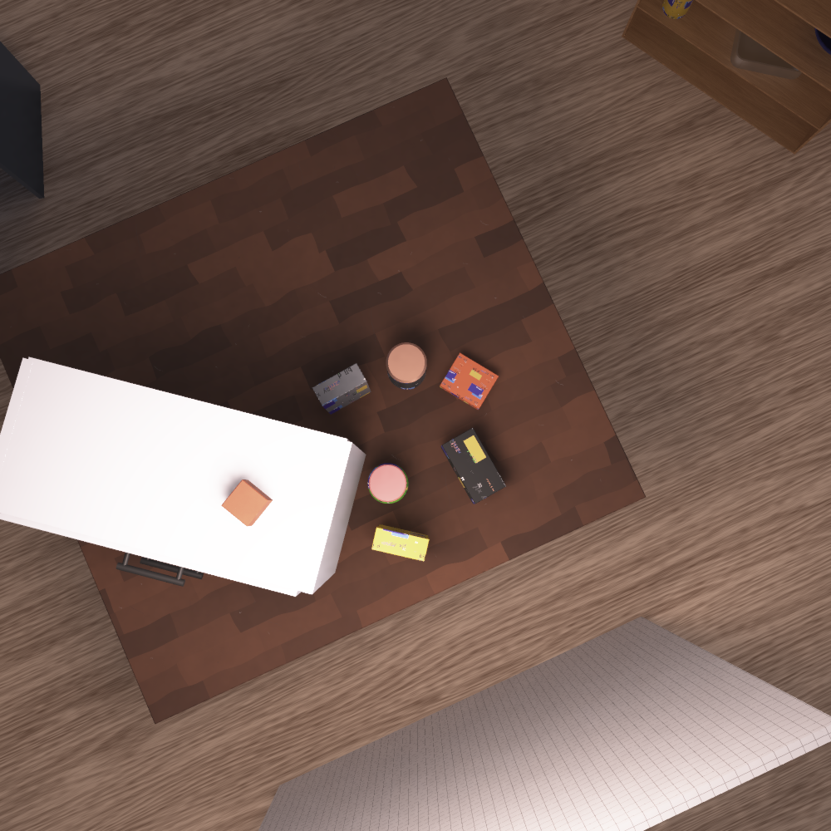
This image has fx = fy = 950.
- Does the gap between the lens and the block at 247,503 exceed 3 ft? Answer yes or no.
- yes
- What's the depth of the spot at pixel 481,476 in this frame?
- 5.7 ft
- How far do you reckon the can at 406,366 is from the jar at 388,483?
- 0.7 ft
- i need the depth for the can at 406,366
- 5.6 ft
